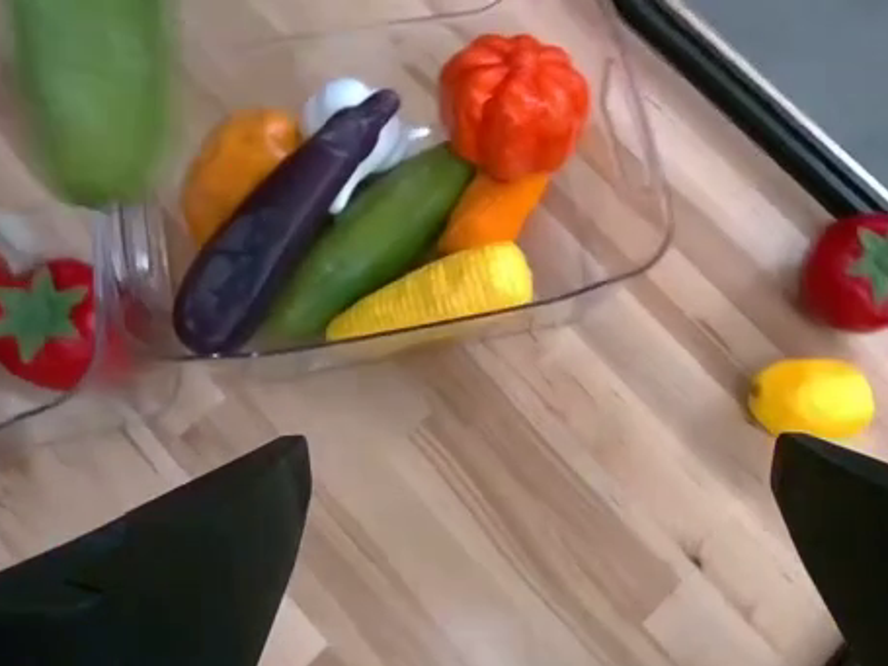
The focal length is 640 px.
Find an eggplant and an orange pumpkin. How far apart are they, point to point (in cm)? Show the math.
Eggplant: pixel (241, 270), depth ~ 30.5 cm
Orange pumpkin: pixel (514, 90), depth ~ 32.0 cm
Gap in the image plane ~ 16.2 cm
Depth gap = 32.0 - 30.5 = 1.5 cm
Straight-line distance = sqrt(gap in the image plane**2 + depth gap**2) = sqrt(16.2**2 + 1.5**2) = 16.3 cm
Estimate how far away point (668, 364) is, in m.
0.390
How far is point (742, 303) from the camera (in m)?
0.401
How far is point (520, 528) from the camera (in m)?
0.364
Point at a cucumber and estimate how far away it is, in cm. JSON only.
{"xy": [367, 250], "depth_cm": 35.0}
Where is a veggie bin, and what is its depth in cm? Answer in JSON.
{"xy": [596, 231], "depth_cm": 40.5}
